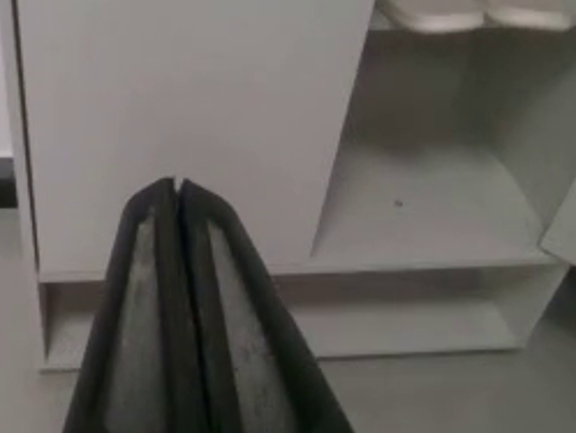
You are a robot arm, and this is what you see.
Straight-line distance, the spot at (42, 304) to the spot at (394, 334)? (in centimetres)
I get 37.3 cm.

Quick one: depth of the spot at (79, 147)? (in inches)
It's roughly 21.7 in from the lens.

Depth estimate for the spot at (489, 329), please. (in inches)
About 34.2 in.

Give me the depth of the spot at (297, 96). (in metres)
Its depth is about 0.580 m.

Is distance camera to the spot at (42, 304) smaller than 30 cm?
no

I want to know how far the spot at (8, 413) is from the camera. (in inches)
27.5 in or so.

